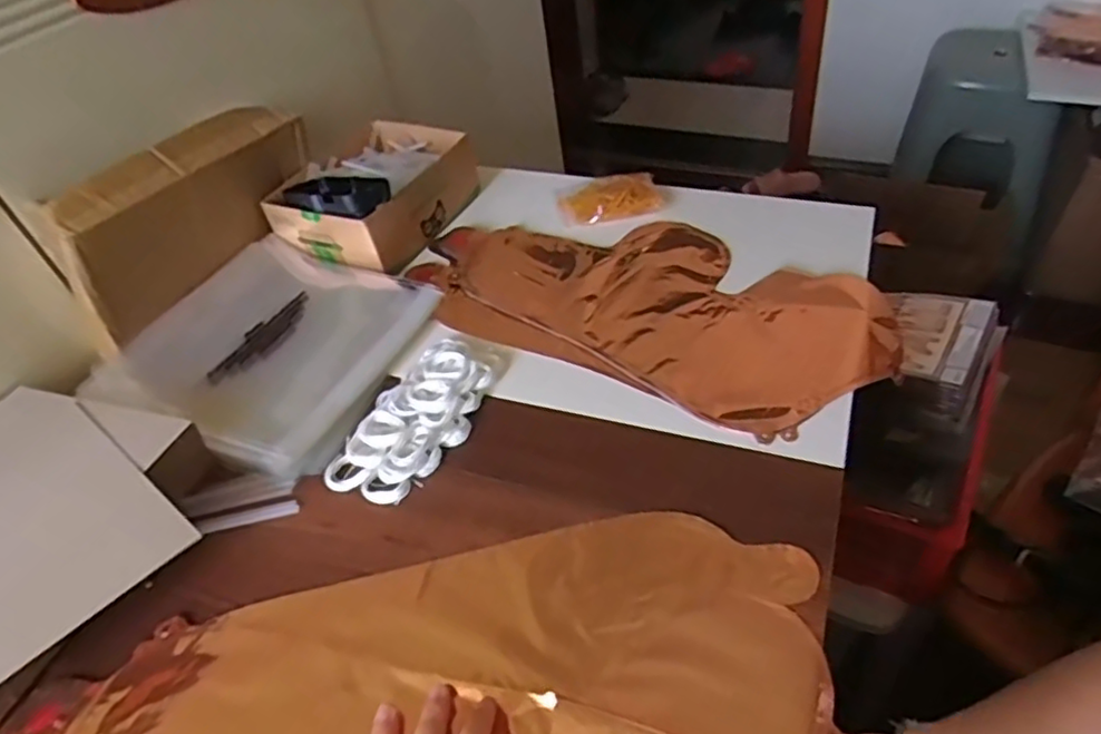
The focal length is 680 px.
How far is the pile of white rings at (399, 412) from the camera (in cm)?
52.3
